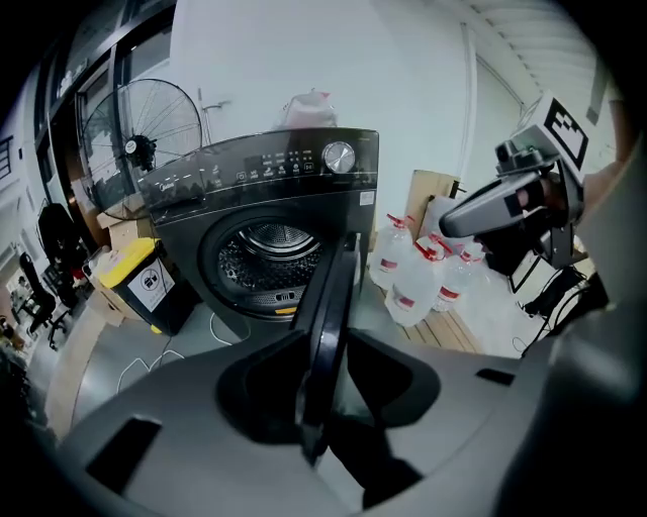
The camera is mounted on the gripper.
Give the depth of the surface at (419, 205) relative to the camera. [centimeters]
~121 centimeters
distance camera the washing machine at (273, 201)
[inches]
~12 inches
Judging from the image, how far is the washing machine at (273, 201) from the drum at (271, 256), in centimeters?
~60 centimeters
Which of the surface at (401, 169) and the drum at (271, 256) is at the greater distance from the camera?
the surface at (401, 169)
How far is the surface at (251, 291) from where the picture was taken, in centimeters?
~57 centimeters
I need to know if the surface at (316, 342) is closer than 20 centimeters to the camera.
yes
